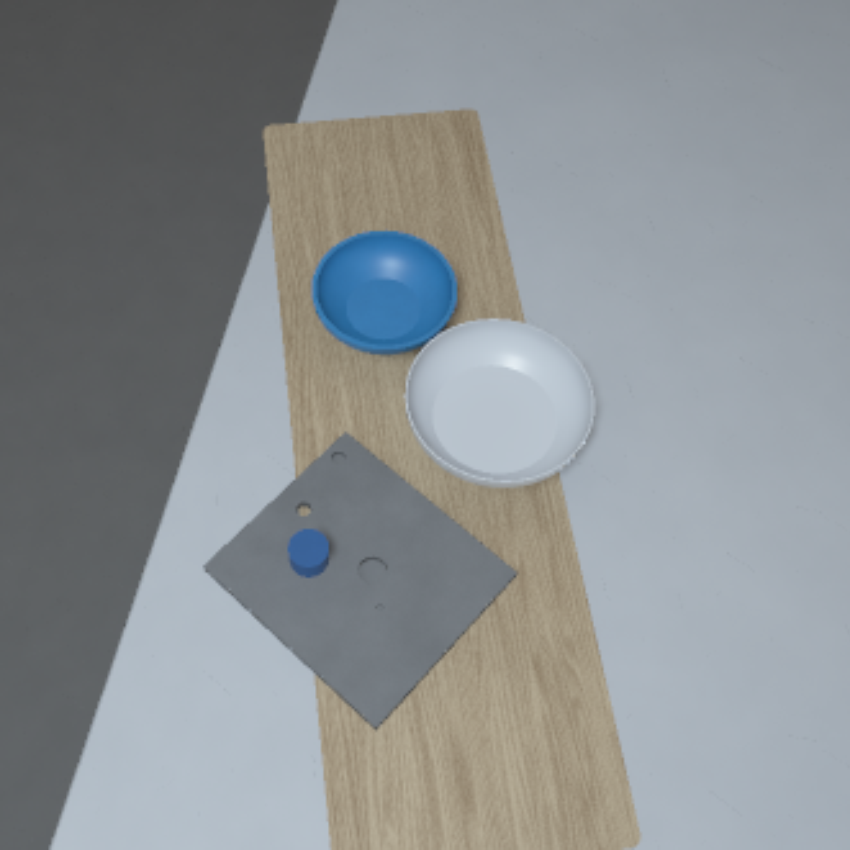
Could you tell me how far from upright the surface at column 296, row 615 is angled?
approx. 90 deg

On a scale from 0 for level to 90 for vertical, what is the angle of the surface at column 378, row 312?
approx. 0 deg

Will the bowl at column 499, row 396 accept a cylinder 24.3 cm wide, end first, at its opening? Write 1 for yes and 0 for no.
0

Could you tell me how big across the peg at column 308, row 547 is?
approx. 3.0 cm

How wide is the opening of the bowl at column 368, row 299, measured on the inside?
approx. 11.1 cm

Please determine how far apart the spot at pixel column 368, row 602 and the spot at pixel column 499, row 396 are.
approx. 20.2 cm

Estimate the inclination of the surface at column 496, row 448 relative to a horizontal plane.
approx. 0 deg

